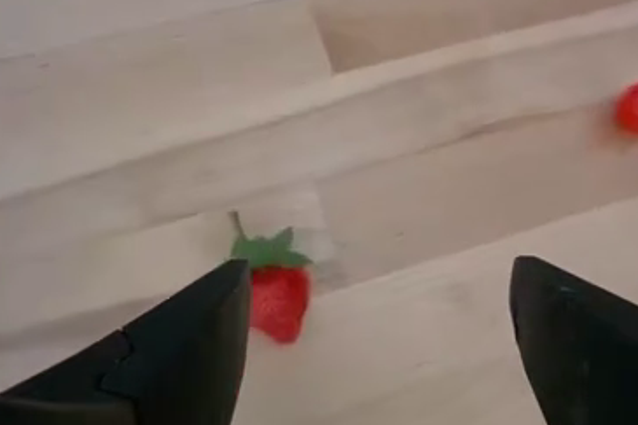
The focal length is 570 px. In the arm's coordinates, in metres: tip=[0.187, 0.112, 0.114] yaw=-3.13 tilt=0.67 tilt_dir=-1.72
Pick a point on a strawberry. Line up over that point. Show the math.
Strawberry: at (273, 296)
Spot straight below the gripper: (302, 327)
Error right in the picture ≈ -0.012 m
Error up in the picture ≈ 0.011 m
Picture right, in the arm's axes = (cos(yaw), sin(yaw)) = (cos(-3.13), sin(-3.13)) = (-1.000, -0.012)
Picture up, in the arm's axes = (-sin(yaw), cos(yaw)) = (0.012, -1.000)
Move = error right · picture right + error up · picture up = -0.012 · (-1.000, -0.012) + 0.011 · (0.012, -1.000) = (0.012, -0.011) m
Target = tip + move = (0.187, 0.112) + (0.012, -0.011) = (0.199, 0.101) m
Distance to move = √(0.012² + (-0.011)²) = 0.016 m
Lined up before moving (within 0.02 m)? 0.016 < 0.02, so yes
